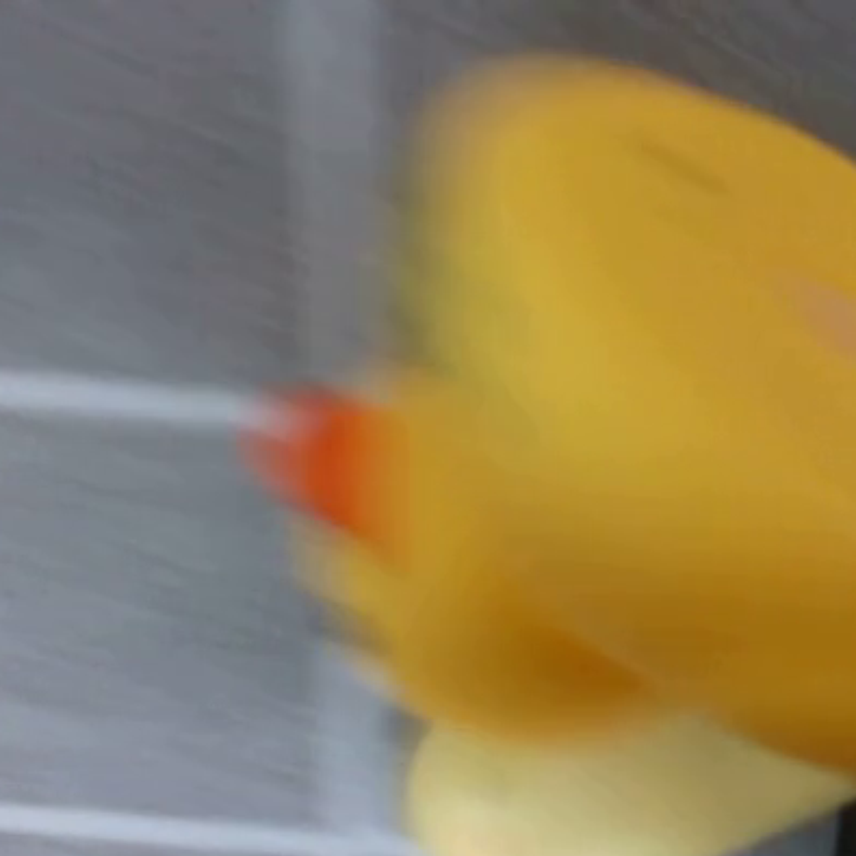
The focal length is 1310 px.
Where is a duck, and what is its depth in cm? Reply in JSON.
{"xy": [711, 508], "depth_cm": 9.1}
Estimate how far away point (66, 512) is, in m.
0.129
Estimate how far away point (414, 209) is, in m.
0.120
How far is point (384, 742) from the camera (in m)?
0.135
